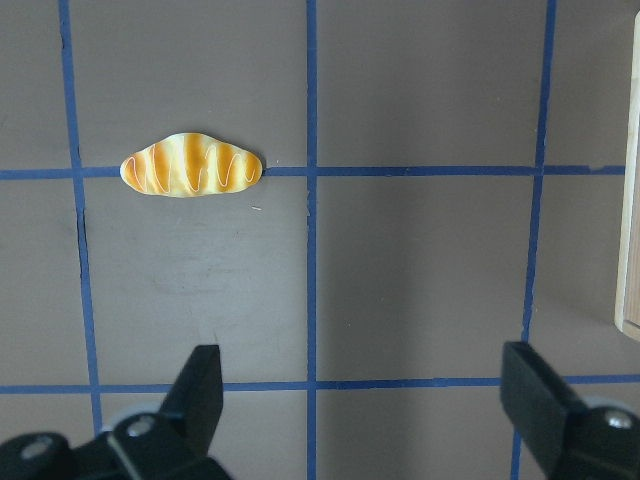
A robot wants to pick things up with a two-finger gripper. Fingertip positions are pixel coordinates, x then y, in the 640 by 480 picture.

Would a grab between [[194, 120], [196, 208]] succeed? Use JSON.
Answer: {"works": true}

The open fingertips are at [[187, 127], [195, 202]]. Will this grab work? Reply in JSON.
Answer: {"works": true}

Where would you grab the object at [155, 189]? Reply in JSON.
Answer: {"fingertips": [[189, 123], [199, 205]]}

